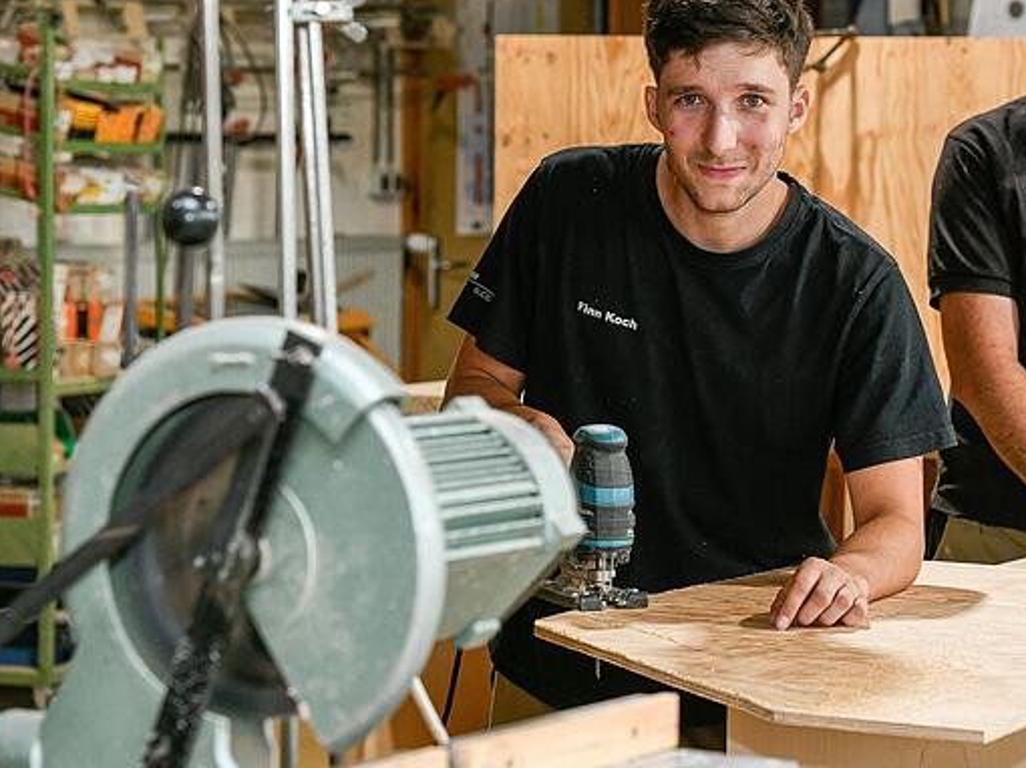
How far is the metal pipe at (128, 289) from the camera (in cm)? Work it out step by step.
Opposite edges: (130, 189), (129, 363)
Actual size ≈ 13.3 cm
Size in pixels = √((130 − 129)² + (363 − 189)²) = 174 px
Focal length ≈ 2150 px
Distance from the camera = focal length × actual size ÷ size in pixels = 2150 × 13.3 ÷ 174 = 164.3 cm
